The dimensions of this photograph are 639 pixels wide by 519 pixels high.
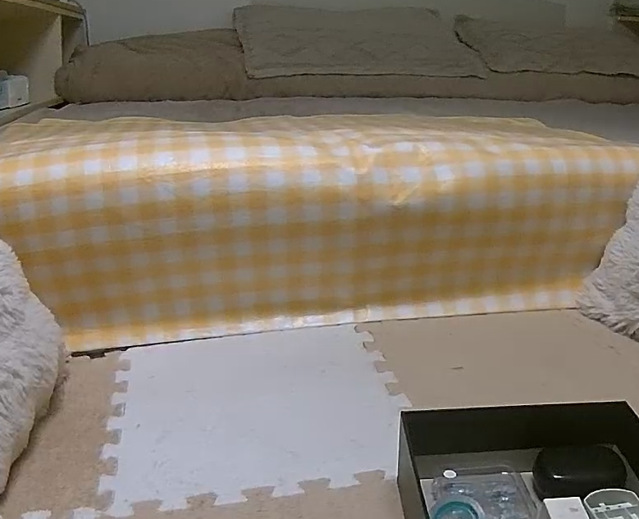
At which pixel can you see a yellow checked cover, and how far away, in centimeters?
(303,218), 68.3 centimeters

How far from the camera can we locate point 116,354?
702mm

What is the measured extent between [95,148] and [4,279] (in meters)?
0.188

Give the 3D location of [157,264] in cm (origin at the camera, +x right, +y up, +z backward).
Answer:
(-18.5, -0.1, -68.7)

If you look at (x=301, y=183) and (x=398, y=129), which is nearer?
(x=301, y=183)

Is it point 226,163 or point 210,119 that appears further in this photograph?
point 210,119

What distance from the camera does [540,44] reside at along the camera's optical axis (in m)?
1.963

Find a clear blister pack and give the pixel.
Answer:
(483, 493)

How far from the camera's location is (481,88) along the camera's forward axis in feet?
5.984

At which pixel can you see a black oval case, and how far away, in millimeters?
(580, 468), 433 millimeters

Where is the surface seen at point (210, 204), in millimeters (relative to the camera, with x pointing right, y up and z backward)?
(-117, 61, -654)

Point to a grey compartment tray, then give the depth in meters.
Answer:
(621, 515), 0.392 meters

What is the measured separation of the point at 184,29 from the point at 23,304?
1.619m

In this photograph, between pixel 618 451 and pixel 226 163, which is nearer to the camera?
pixel 618 451

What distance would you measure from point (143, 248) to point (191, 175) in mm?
99

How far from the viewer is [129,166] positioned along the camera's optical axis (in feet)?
2.099

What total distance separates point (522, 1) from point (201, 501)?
223.8cm

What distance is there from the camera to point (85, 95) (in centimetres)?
160.3

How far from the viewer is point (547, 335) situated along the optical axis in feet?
2.390

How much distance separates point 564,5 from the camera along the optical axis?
2153mm

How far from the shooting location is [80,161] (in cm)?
63.5
